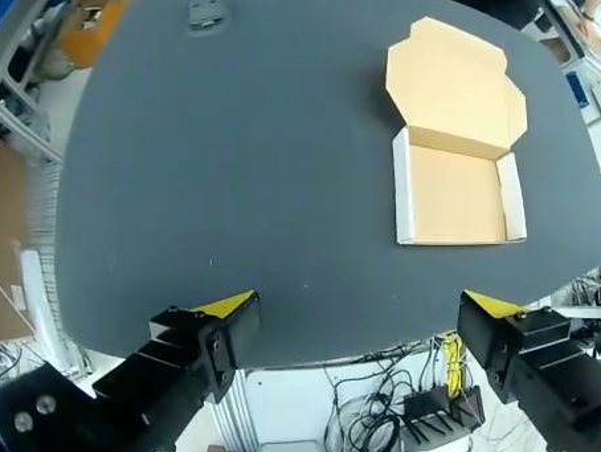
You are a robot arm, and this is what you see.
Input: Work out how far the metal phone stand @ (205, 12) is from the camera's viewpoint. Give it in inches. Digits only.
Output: 14.0
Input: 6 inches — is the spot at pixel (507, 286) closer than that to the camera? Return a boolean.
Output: False
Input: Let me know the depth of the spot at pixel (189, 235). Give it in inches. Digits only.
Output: 12.3
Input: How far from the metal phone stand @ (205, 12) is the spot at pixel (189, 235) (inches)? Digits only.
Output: 14.5
